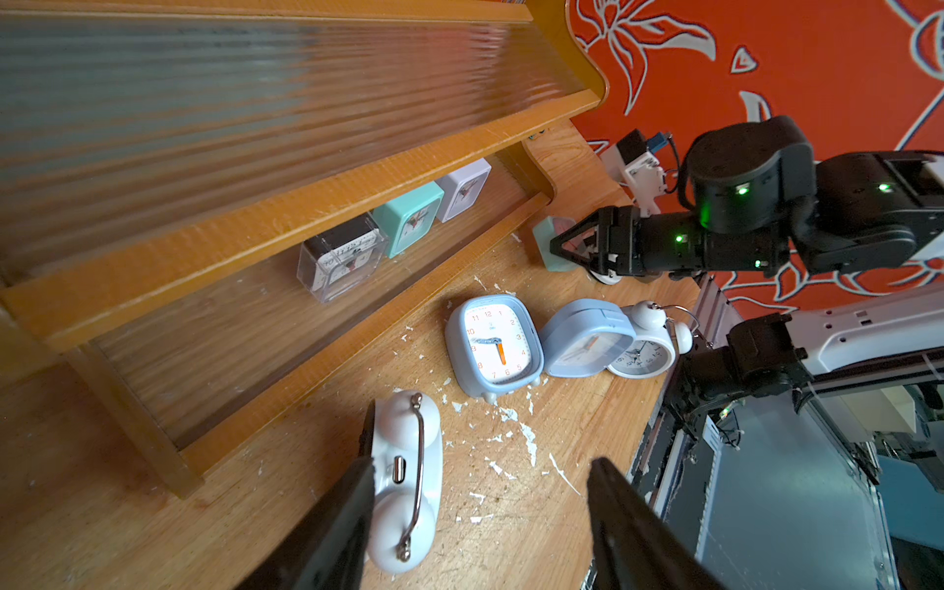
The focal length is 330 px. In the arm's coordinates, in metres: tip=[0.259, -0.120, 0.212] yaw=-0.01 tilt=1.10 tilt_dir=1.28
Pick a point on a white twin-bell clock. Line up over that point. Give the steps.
White twin-bell clock: at (403, 480)
Where the gripper would land: (346, 492)
Offset right in the picture ≈ 0.014 m
Offset up in the picture ≈ 0.004 m
Picture right, in the arm's axes = (cos(yaw), sin(yaw)) = (cos(-0.01), sin(-0.01)) = (1.000, -0.010)
Picture up, in the arm's axes = (-sin(yaw), cos(yaw)) = (0.010, 1.000)
Move = offset right · picture right + offset up · picture up = 0.014 · (1.000, -0.010) + 0.004 · (0.010, 1.000) = (0.014, 0.004) m
New position = tip + move = (0.259, -0.120) + (0.014, 0.004) = (0.273, -0.116) m
Distance to move = √(0.014² + 0.004²) = 0.015 m
Lined up before moving (within 0.02 m)? 0.015 < 0.02, so yes
